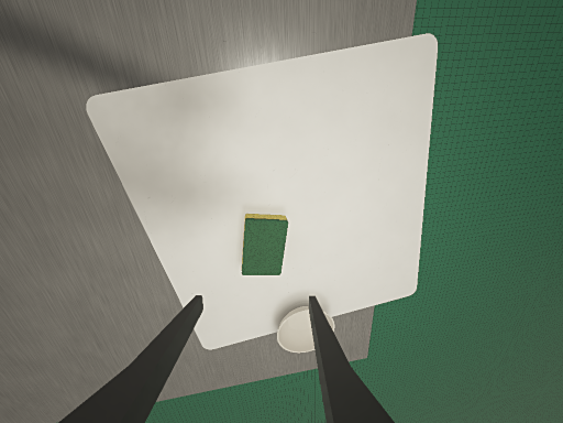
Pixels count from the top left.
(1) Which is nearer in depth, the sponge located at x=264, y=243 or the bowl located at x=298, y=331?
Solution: The sponge
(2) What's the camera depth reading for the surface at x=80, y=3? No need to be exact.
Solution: 0.23 m
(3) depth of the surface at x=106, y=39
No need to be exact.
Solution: 0.25 m
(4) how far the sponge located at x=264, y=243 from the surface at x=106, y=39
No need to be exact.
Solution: 0.30 m
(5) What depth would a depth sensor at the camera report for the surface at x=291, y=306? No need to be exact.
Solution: 0.44 m
